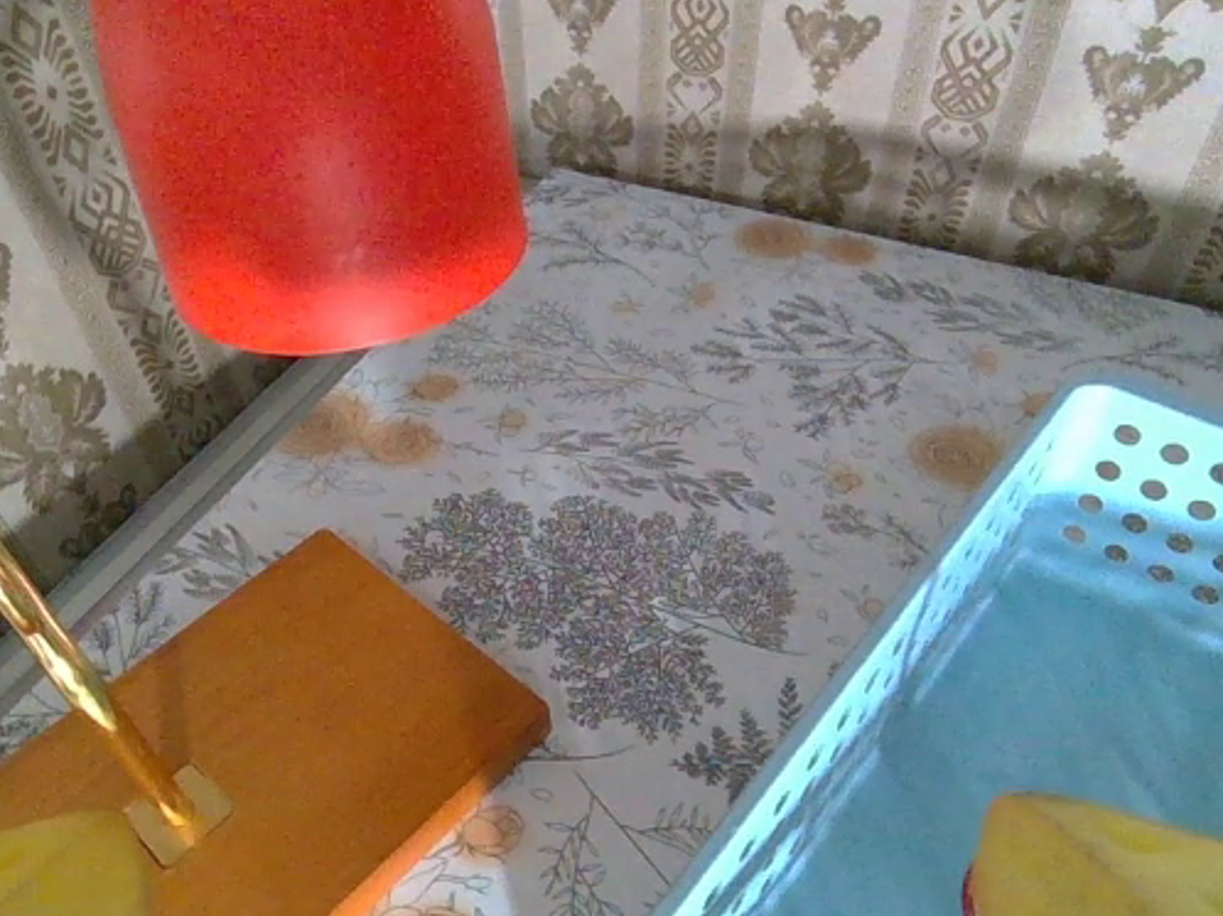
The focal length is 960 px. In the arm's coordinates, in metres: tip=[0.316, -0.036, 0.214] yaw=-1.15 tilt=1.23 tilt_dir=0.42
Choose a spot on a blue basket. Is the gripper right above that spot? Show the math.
Blue basket: at (1155, 502)
Spot straight below the gripper: below the image
Error right in the image ≈ 0.201 m
Error up in the image ≈ 0.178 m
Image right, in the arm's axes = (cos(yaw), sin(yaw)) = (cos(-1.15), sin(-1.15)) = (0.408, -0.913)
Image up, in the arm's axes = (-sin(yaw), cos(yaw)) = (0.913, 0.408)
Move = error right * image right + error up * image up = 0.201 * (0.408, -0.913) + 0.178 * (0.913, 0.408) = (0.245, -0.111) m
New position = tip + move = (0.316, -0.036) + (0.245, -0.111) = (0.561, -0.147) m
Length of the move = sqrt(0.245^2 + (-0.111)^2) = 0.269 m
Lined up (within 0.02 m)? 0.269 >= 0.02, so no
